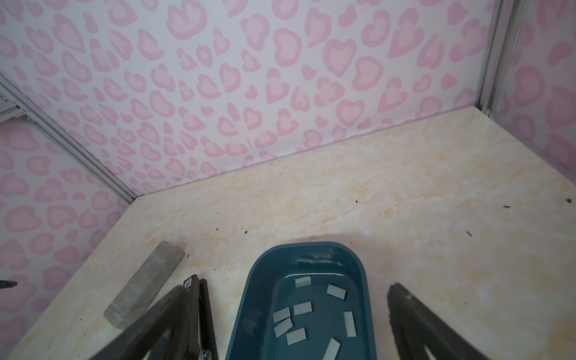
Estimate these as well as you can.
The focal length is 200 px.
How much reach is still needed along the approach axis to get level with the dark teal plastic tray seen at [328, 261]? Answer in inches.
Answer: Something like 6.1 inches.
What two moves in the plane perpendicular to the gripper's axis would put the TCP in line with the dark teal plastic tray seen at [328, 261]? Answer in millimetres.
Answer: It's 66 millimetres to the right and 150 millimetres down.
